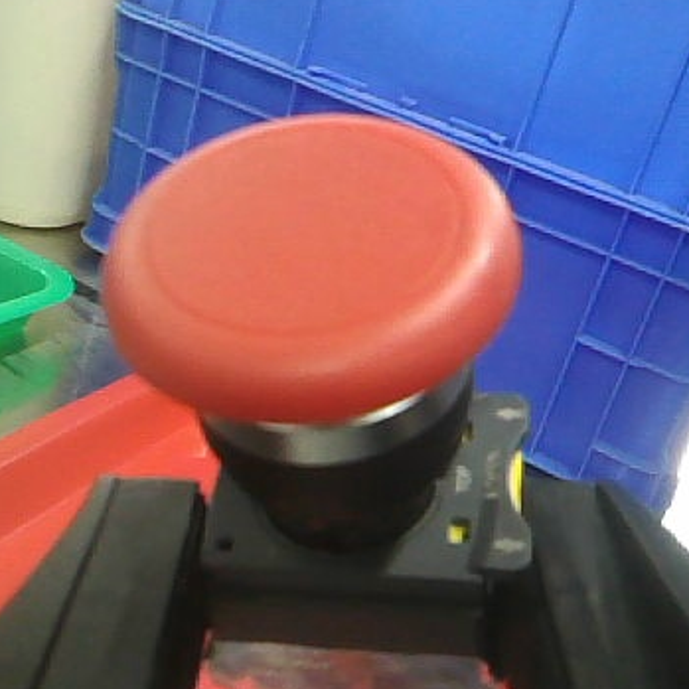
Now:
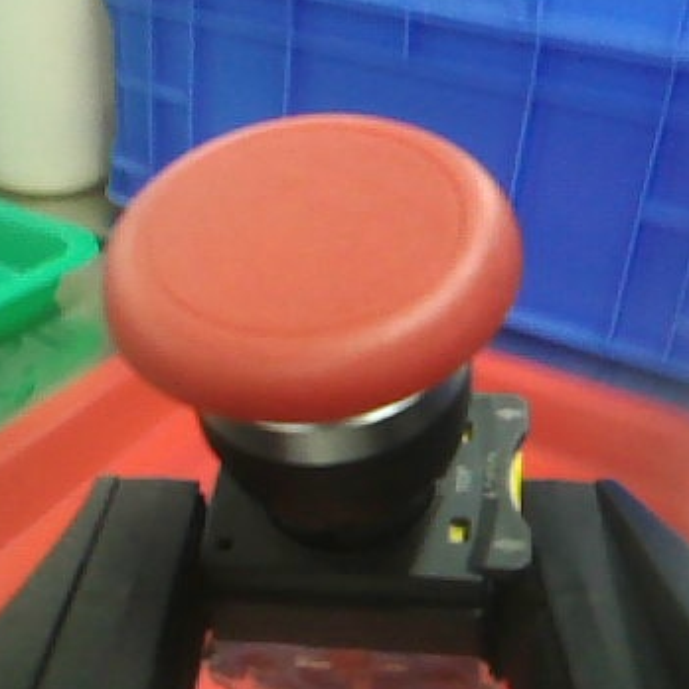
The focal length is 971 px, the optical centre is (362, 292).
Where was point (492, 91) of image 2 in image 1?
hidden
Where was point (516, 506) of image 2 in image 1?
on the gripper
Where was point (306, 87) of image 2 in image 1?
hidden
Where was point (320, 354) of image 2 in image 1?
moved
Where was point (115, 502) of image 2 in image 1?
on the gripper
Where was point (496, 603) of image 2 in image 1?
on the gripper
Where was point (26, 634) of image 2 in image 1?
on the gripper
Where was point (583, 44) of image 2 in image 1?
[551, 177]
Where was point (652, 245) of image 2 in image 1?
[586, 365]
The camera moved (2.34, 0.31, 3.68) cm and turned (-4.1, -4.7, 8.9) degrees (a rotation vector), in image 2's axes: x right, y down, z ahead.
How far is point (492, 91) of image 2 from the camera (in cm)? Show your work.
Same point in image 1: hidden, so can't triangulate
Depth by eye ≈ 48.7 cm
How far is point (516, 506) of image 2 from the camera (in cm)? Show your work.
Same point in image 1: it moves with the camera, so can't triangulate
Depth by eye ≈ 10.8 cm
